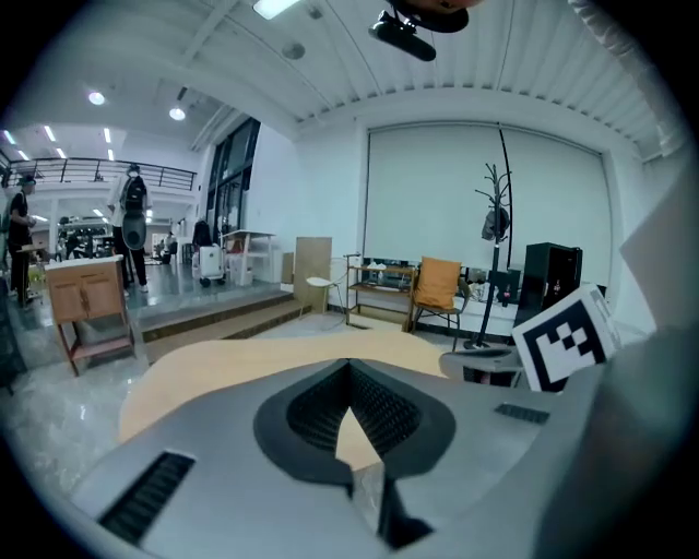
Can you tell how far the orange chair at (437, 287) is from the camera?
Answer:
1.45 m
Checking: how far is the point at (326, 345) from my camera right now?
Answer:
0.60 m
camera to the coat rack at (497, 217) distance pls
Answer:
1.12 m
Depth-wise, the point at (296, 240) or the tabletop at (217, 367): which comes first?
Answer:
the tabletop at (217, 367)
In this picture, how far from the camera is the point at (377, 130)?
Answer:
1.85 m
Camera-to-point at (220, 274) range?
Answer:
2.03 m
